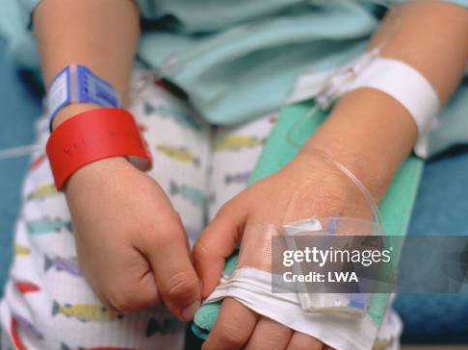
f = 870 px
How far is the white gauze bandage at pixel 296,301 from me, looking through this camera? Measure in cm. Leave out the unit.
41.3

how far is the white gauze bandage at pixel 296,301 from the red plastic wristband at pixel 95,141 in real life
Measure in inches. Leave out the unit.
5.1

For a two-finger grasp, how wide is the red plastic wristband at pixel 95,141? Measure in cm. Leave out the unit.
2.5

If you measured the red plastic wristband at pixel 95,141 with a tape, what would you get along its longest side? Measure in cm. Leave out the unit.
4.9

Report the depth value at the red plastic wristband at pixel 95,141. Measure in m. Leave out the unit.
0.445

